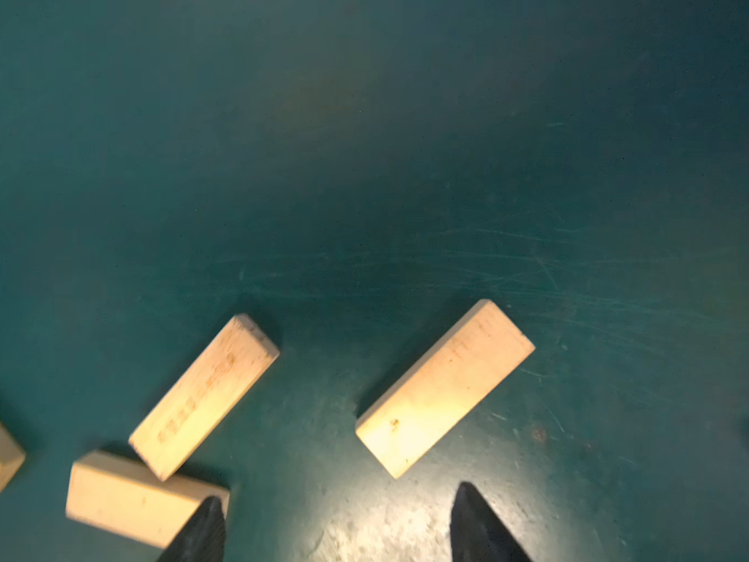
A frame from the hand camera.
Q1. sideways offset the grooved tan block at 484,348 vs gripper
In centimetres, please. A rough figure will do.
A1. right by 7 cm

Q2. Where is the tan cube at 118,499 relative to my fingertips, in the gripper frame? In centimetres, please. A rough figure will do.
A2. left by 9 cm, down by 7 cm, forward by 5 cm

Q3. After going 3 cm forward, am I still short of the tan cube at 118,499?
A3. yes

